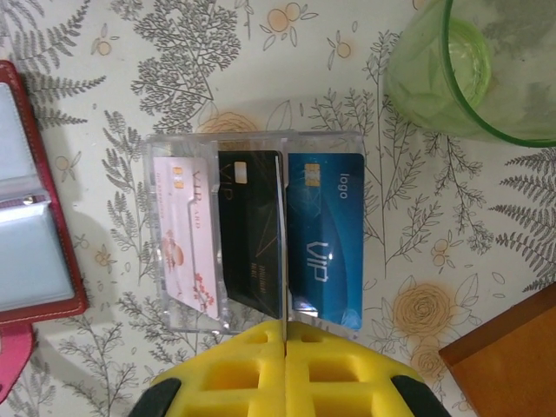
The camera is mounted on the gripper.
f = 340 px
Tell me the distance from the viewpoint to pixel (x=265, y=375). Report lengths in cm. Approximately 6 cm.
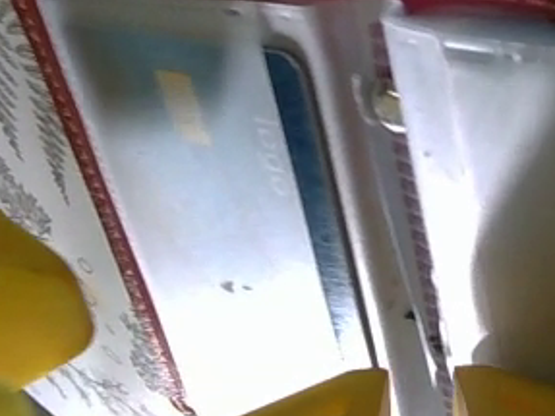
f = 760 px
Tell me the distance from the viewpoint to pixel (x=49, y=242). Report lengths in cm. Approximately 21 cm.
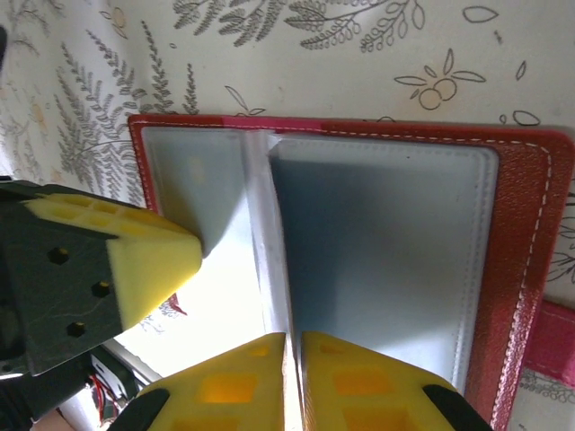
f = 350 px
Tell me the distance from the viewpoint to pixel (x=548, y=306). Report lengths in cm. Approximately 8 cm.
